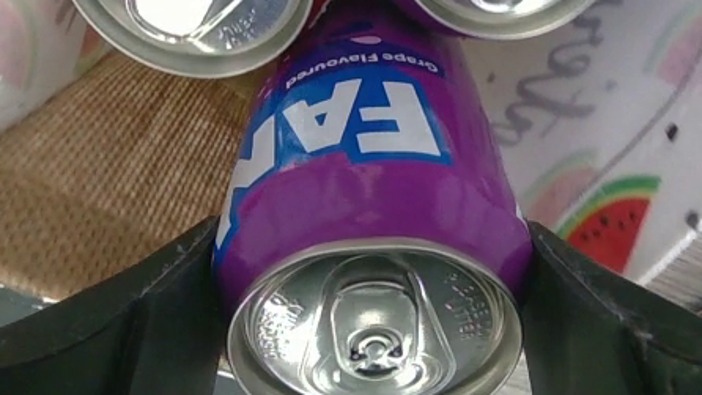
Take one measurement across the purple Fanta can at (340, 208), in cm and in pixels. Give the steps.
True size ~ 5.7 cm
Endpoints: (229, 196), (526, 229)
Size in the image = sqrt((526 - 229)**2 + (229 - 196)**2) = 299 px
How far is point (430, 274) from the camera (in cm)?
10.8
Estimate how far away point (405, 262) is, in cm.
10.7
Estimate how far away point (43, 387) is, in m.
0.062
